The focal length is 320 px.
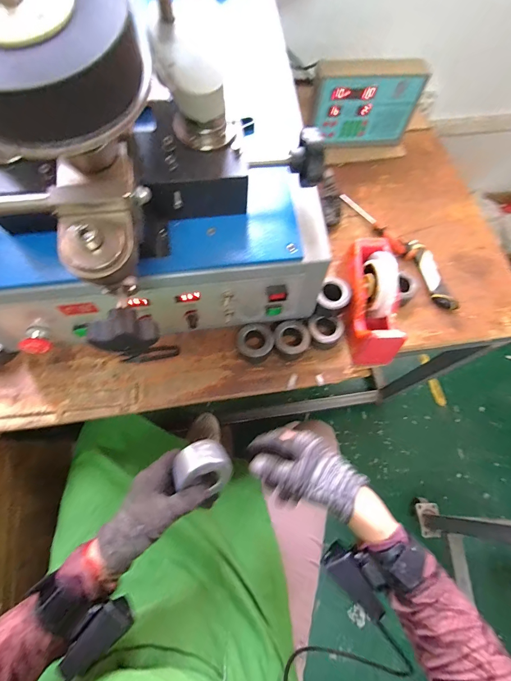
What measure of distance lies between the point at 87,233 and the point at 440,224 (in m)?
0.702

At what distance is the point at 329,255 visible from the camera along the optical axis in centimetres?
42.2

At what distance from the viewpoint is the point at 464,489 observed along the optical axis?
3.512 feet

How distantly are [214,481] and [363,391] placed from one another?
904 millimetres

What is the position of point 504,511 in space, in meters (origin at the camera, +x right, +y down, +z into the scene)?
(0.816, 0.562, 1.037)

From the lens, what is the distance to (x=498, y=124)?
1.035 metres

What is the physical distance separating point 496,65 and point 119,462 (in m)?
1.375

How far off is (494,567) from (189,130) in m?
1.444

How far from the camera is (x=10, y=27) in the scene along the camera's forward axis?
0.181 meters

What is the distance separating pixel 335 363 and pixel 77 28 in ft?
1.633

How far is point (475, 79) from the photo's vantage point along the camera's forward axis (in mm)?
900

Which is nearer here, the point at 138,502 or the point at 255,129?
the point at 138,502

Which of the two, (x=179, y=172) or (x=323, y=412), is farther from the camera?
(x=323, y=412)

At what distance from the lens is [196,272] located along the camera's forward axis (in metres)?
0.410

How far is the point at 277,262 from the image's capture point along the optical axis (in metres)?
0.417

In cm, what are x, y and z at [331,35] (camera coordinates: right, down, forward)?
(18.1, -73.4, 76.0)

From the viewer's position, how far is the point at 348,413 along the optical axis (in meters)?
1.156

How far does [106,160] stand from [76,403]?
1.245ft

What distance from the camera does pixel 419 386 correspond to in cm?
118.2

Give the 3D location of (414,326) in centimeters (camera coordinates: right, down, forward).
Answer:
(29.5, -2.7, 58.6)

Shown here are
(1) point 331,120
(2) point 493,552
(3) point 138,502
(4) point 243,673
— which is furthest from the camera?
(2) point 493,552

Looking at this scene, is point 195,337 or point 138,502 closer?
point 138,502

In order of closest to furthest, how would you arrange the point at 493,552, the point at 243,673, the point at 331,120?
the point at 243,673 → the point at 331,120 → the point at 493,552
